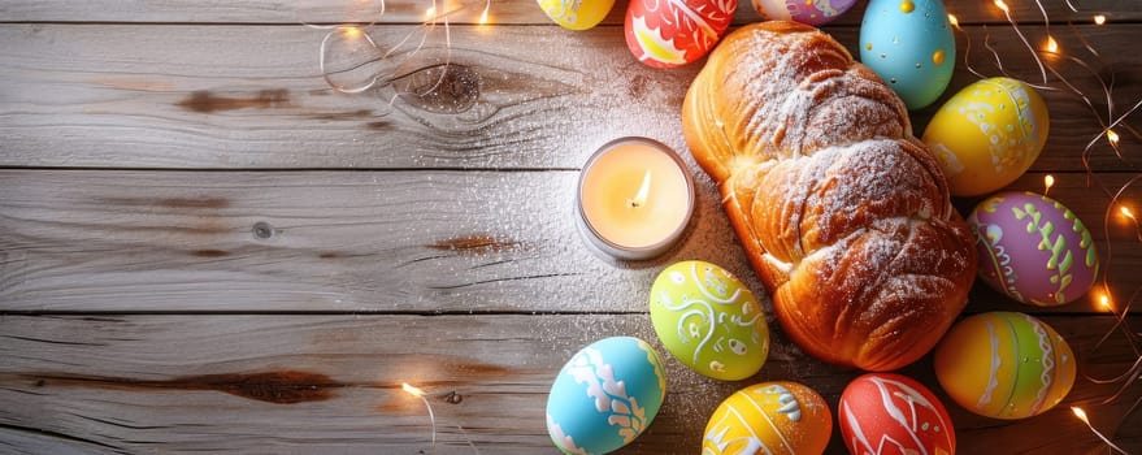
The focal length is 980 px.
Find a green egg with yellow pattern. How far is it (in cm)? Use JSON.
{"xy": [710, 320], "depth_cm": 38.8}
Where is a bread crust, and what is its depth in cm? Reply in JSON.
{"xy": [830, 195], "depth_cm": 39.3}
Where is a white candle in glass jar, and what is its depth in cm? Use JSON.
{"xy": [634, 198], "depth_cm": 43.6}
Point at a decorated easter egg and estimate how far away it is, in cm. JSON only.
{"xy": [1004, 365], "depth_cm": 39.6}
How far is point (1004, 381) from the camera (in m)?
0.40
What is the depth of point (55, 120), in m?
0.47
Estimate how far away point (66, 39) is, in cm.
47.4
